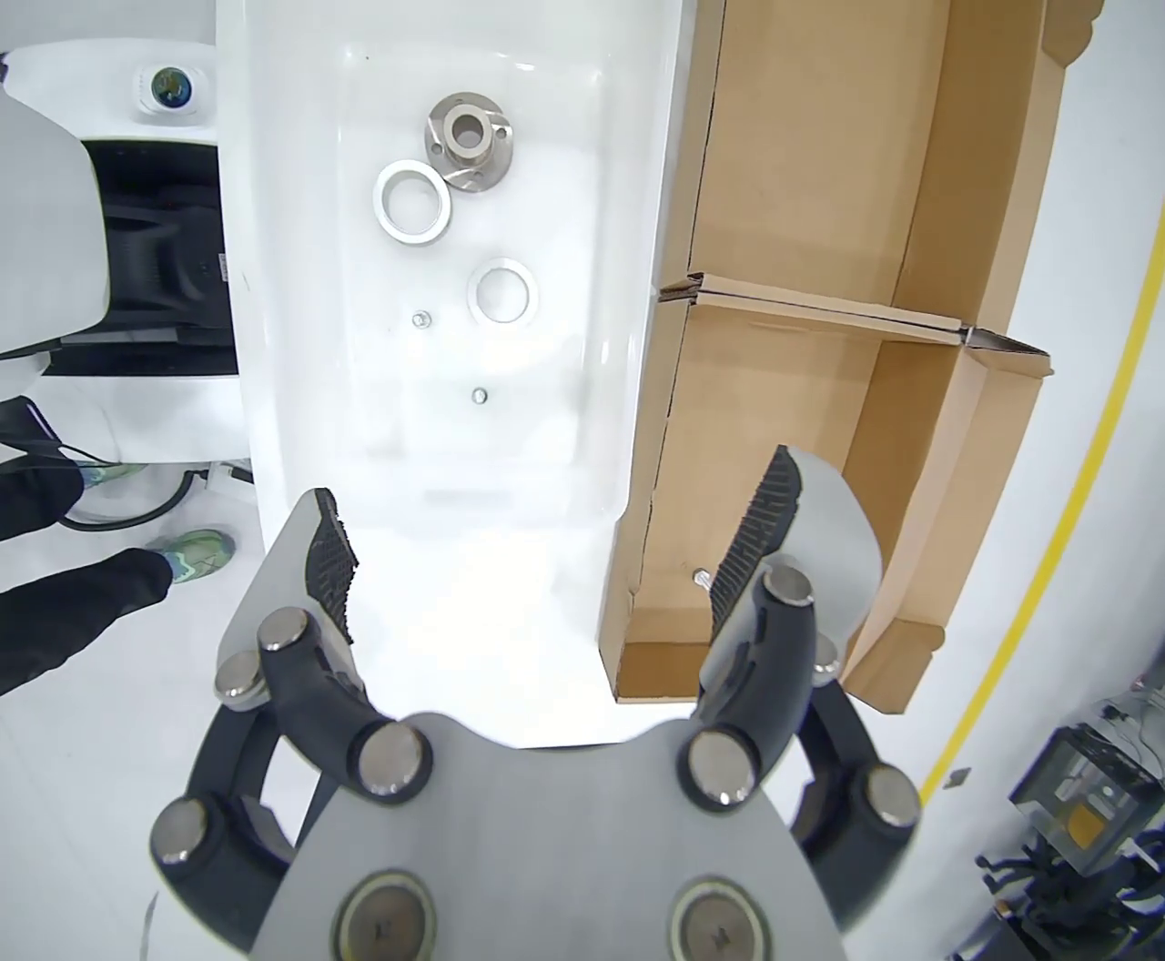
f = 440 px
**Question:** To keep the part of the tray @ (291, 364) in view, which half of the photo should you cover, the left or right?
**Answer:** right

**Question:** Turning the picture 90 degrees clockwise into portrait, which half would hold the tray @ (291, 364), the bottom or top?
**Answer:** top

